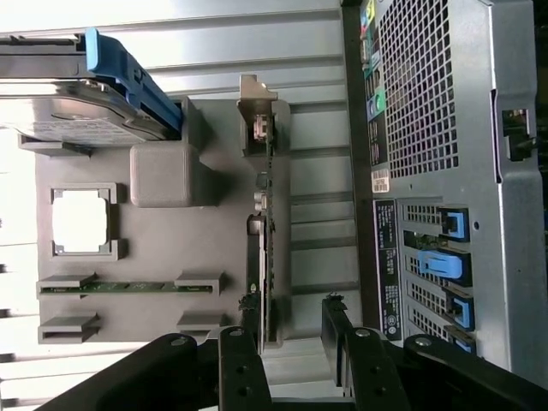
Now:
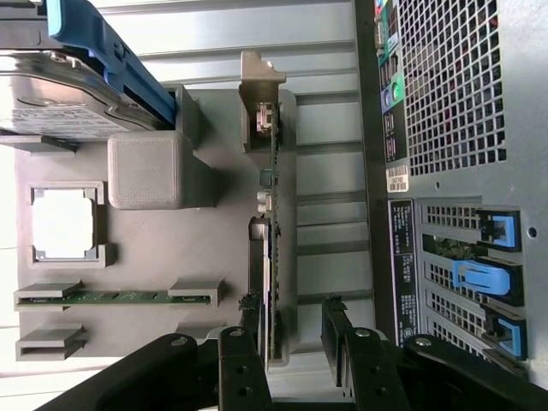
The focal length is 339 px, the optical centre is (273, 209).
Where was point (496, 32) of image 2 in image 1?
[449, 61]
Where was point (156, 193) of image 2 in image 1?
[170, 193]
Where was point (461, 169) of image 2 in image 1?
[428, 173]
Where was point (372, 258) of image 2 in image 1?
[358, 252]
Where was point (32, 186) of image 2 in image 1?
[52, 187]
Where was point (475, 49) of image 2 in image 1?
[436, 73]
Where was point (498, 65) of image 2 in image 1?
[451, 88]
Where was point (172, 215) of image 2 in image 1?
[178, 213]
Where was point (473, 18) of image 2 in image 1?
[434, 47]
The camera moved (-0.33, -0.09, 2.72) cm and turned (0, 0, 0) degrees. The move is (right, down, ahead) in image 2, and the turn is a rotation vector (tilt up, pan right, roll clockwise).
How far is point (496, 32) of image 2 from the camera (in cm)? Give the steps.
Match in image 1: (449, 61)
Lens distortion: small
With the camera's turn undone = (449, 61) rotated by (0, 0, 0) degrees = (449, 61)
Parallax in x = 449 - 496 = -47 px
Pixels from centre = 449 - 273 = 176 px
Depth = (focal length · move right - pixels from centre · move ahead) / parallax = (339 · (-0.33) - 176 · 2.72) / (-47) = (-111.87 - 478.72) / (-47) = -590.59 / (-47) = 12.6 cm
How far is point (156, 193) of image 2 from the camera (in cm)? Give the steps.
Match in image 1: (170, 193)
Lens distortion: small
With the camera's turn undone = (170, 193) rotated by (0, 0, 0) degrees = (170, 193)
Parallax in x = 170 - 156 = 14 px
Pixels from centre = 170 - 273 = -103 px
Depth = (focal length · move right - pixels from centre · move ahead) / parallax = (339 · (-0.33) - (-103) · 2.72) / 14 = (-111.87 - (-280.16)) / 14 = 168.29 / 14 = 12.0 cm
